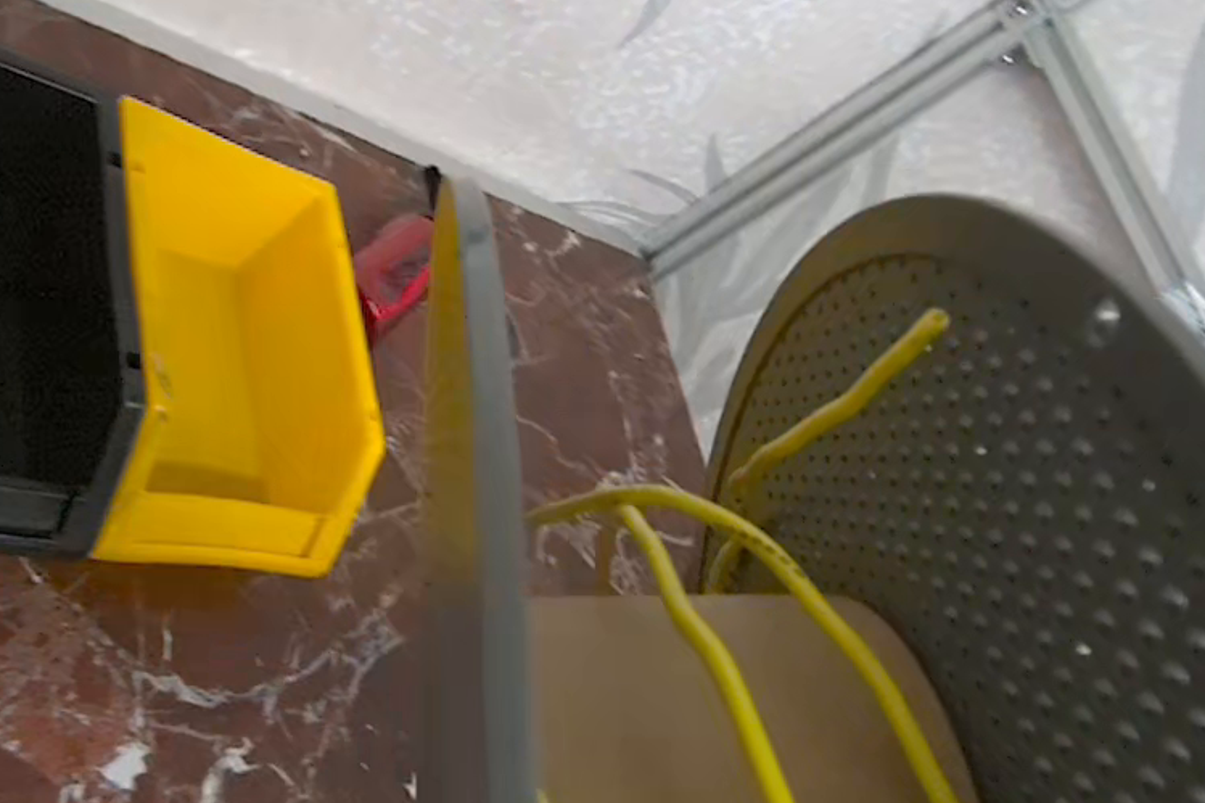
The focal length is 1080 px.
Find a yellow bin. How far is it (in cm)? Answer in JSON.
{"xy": [254, 444], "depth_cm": 55.1}
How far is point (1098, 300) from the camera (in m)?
0.115
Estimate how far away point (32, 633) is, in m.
0.429
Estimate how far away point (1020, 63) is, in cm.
85.4
